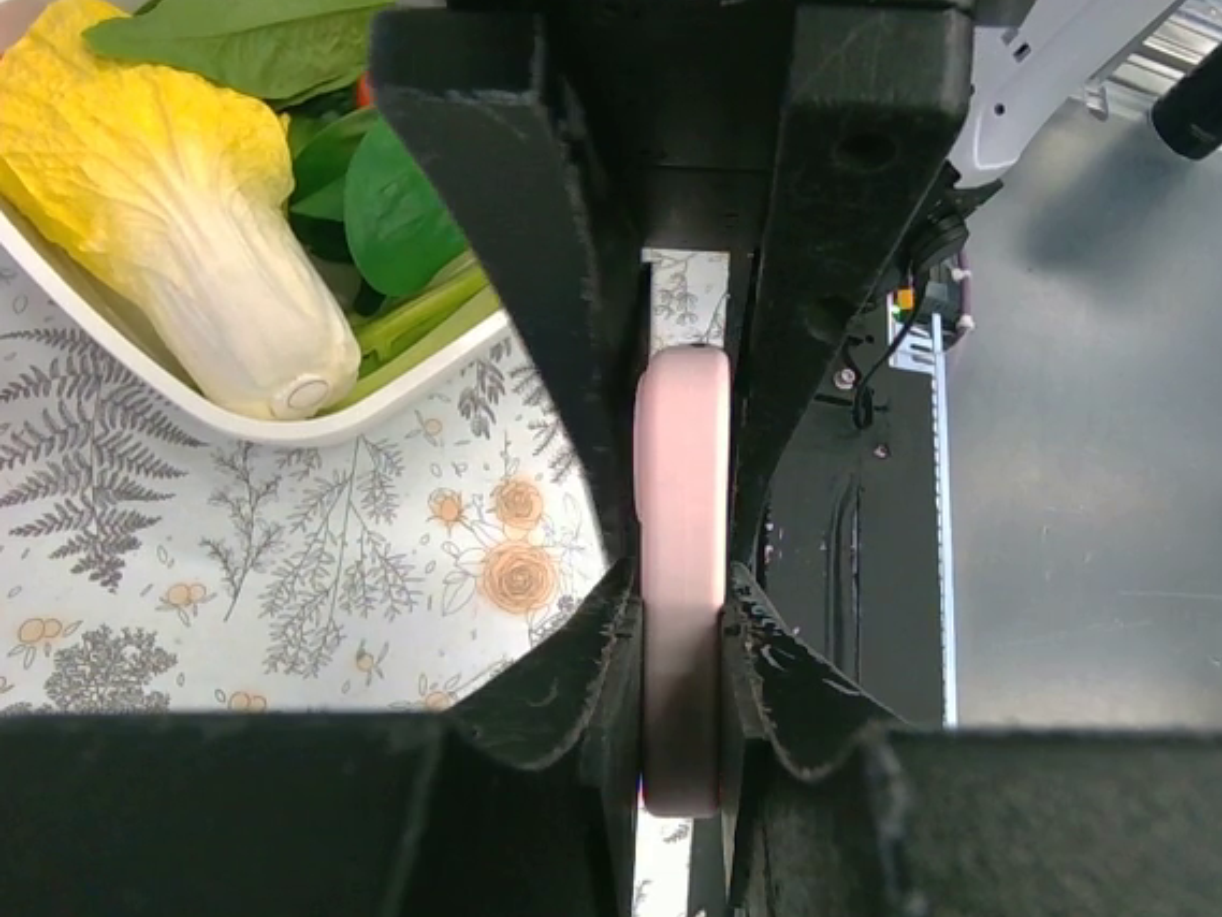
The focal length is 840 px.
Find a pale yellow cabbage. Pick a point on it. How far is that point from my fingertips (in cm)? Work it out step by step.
Where the fingertips would meet: pixel (679, 582), depth ≈ 14.9 cm
Pale yellow cabbage: pixel (151, 170), depth ≈ 37.3 cm
Ahead = object depth − fingertip depth = 37.3 − 14.9 = 22.4 cm
Right of the fingertips ≈ -24.1 cm
Down from the fingertips ≈ -15.6 cm
Total distance = √(ahead² + right² + down²) = √(22.4² + (-24.1)² + (-15.6)²) = 36.4 cm
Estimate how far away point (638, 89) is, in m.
0.11
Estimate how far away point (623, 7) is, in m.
0.10
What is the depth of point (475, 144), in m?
0.10
